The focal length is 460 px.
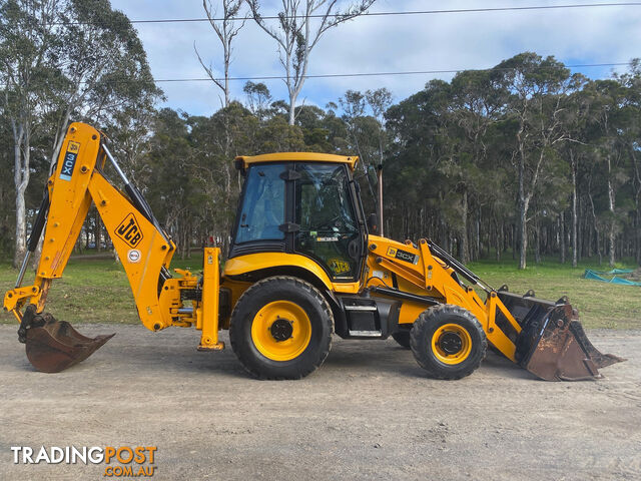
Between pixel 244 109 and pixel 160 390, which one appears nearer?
pixel 160 390

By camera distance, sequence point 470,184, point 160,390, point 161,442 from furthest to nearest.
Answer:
point 470,184 > point 160,390 > point 161,442

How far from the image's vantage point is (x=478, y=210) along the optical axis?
40.8 m

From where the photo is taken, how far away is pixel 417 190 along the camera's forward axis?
35.9 meters

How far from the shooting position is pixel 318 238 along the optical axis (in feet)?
18.9

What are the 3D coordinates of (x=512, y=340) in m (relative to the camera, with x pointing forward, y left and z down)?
(6.02, -2.51, 1.30)

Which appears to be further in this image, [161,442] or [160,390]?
[160,390]

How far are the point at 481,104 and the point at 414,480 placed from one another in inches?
1274

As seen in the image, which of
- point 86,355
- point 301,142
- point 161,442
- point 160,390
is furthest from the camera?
point 301,142

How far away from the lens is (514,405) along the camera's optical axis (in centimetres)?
473

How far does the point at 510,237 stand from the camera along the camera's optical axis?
230ft

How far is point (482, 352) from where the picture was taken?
554 centimetres

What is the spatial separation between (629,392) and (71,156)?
23.5 feet

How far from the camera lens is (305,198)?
577cm

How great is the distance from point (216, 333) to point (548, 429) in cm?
367

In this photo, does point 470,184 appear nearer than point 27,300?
No

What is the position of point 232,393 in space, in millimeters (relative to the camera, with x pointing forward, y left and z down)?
(5008, 954, 1663)

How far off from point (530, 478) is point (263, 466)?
1.91 meters

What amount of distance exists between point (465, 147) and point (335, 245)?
30061 mm

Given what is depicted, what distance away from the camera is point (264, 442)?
380 cm

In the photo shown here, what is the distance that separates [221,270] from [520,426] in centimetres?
379

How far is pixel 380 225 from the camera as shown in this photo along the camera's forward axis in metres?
5.67

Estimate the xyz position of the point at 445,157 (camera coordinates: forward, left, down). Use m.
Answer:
(33.06, -8.97, -5.94)
